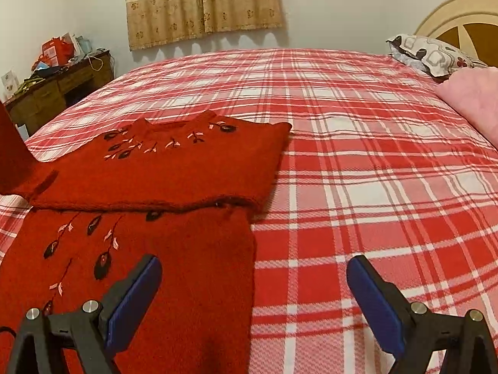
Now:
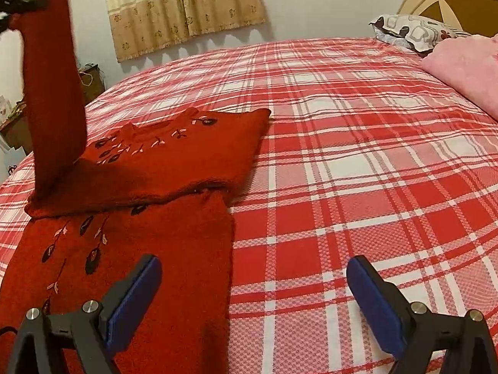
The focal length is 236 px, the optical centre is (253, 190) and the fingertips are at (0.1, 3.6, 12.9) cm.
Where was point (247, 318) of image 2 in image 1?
[269, 339]
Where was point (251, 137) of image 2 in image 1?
[271, 152]
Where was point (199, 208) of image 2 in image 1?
[221, 224]
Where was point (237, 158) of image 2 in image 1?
[258, 173]
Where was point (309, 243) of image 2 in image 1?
[329, 269]
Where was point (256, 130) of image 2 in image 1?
[277, 144]
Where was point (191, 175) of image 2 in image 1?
[209, 186]
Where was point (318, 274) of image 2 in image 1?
[337, 300]
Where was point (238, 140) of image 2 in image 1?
[259, 154]
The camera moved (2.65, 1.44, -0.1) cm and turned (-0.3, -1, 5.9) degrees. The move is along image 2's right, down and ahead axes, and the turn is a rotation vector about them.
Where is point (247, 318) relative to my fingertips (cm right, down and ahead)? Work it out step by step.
Same point in image 1: (269, 339)
Lens distortion: too large to triangulate
Estimated depth ≈ 13.5 cm
Right of the camera ≈ -0.3 cm
Down from the camera ≈ 8.1 cm
Offset = (right, down, depth) - fingertips = (-0.3, 8.1, 13.5) - (0.1, 3.6, 12.9) = (-0.4, 4.5, 0.6) cm
If I closed now, would that point be between the fingertips? no
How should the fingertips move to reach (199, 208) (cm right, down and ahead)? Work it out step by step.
Same point in image 1: (221, 224)
Lens distortion: small
Without the rotation = (221, 224) rotated by (0.3, 1, -5.9) degrees = (229, 226)
Disparity in x = 229 - 199 = 30 px
Pixels from centre = 229 - 253 = -24 px
Depth = (focal length · move right - pixels from centre · move ahead) / disparity = (236 · 2.65 - (-24) · (-0.1)) / 30 = (625.4 - 2.4) / 30 = 623 / 30 = 20.8 cm
Right of the camera = (x - centre x) · depth / focal length = (199 - 253) · 20.8 / 236 = -4.8 cm
Down from the camera = (y - centre y) · depth / focal length = (208 - 190) · 20.8 / 236 = 1.6 cm
Offset = (right, down, depth) - fingertips = (-4.8, 1.6, 20.8) - (0.1, 3.6, 12.9) = (-4.9, -2.0, 7.9) cm
If I closed now, would that point be between the fingertips? no
